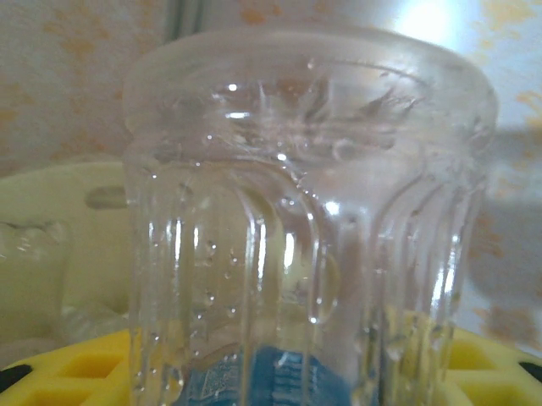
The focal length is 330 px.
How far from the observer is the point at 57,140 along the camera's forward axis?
1.107 feet

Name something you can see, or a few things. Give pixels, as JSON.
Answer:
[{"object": "clear bottle", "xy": [305, 212]}]

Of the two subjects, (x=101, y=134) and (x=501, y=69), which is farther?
(x=101, y=134)

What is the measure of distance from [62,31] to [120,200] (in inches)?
6.43

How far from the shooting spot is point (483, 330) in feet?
1.044

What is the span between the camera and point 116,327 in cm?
37.8

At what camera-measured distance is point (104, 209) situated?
348 mm

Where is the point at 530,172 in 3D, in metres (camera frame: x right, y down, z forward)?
(0.210, -0.025, 0.263)

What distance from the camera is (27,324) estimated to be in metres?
0.306

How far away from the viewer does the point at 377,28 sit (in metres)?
0.291

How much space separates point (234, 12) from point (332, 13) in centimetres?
11.4

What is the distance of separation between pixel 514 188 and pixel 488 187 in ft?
0.060

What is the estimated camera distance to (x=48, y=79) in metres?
0.302

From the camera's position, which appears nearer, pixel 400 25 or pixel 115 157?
pixel 400 25

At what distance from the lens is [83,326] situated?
0.351 m

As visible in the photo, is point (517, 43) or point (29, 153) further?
point (29, 153)

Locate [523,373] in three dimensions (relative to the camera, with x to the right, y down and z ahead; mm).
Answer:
(45, 30, 58)

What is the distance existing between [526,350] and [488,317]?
40 millimetres
